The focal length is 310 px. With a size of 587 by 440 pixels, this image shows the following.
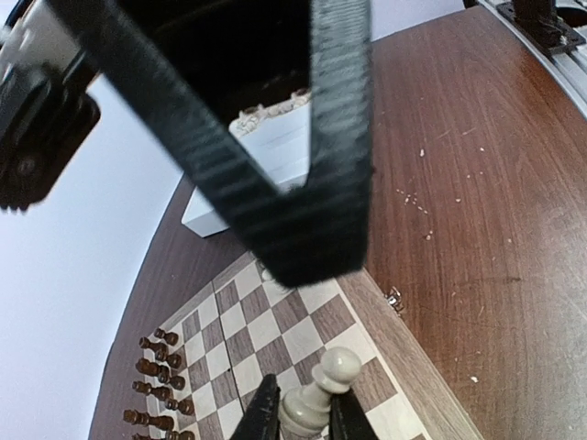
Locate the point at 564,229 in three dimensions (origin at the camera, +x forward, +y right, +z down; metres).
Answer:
(0.175, 0.197, 0.000)

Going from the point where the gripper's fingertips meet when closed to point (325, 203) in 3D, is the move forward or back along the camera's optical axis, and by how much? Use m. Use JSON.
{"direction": "back", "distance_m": 0.048}

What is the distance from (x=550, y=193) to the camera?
0.194 m

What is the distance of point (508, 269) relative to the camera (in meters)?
0.190

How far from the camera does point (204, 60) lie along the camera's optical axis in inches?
3.19

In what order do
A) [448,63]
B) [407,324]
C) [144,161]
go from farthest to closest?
1. [144,161]
2. [448,63]
3. [407,324]

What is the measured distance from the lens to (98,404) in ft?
1.258

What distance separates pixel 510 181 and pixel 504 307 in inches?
4.41

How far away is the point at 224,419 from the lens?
22.2cm

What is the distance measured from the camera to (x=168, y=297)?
42.0 cm

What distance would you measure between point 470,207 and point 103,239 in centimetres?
59.7

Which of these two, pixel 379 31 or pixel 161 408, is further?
pixel 379 31

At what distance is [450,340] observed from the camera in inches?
7.46

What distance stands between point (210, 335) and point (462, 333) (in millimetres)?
230

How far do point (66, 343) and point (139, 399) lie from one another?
207 millimetres

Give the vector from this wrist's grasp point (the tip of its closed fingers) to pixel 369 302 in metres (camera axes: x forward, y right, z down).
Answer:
(0.124, 0.047, 0.001)

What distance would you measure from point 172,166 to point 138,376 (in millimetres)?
489

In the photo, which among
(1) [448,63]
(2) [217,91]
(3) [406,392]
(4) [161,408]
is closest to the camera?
(2) [217,91]

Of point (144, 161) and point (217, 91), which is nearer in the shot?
point (217, 91)

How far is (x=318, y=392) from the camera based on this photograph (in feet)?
0.251

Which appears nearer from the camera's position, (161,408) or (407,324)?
(407,324)

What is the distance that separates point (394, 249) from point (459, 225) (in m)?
0.060

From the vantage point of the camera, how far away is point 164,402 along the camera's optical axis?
271 mm

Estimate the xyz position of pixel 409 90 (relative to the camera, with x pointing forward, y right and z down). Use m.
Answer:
(0.371, 0.145, -0.187)

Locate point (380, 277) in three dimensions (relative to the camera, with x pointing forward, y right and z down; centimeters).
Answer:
(25.2, 6.5, 4.0)

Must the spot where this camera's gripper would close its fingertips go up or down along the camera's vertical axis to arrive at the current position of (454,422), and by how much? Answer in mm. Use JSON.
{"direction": "down", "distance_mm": 58}

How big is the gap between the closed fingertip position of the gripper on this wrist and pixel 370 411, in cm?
10.9
